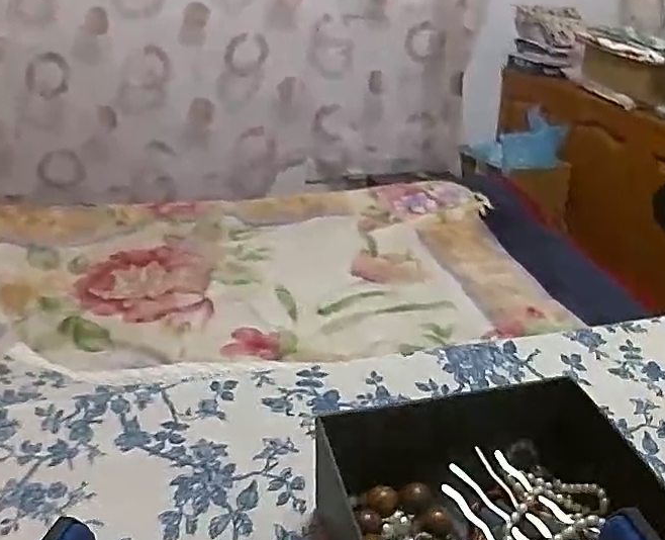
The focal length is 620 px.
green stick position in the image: No green stick in view.
